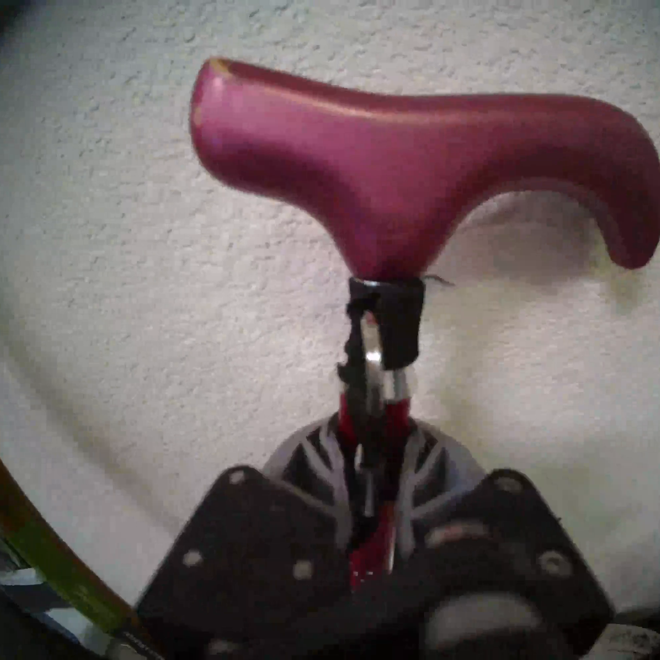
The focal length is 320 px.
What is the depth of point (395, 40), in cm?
8.2
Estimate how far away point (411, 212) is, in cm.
6.3
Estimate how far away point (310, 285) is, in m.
0.12
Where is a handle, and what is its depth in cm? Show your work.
Position in the image: (389, 170)
Endpoints: (415, 276), (434, 96)
Size in the image = √((434 - 415)² + (276 - 96)²) = 181 px
Actual size ≈ 3.6 cm
Distance = focal length · actual size / size in the image = 320 · 3.6 / 181 = 6.4 cm
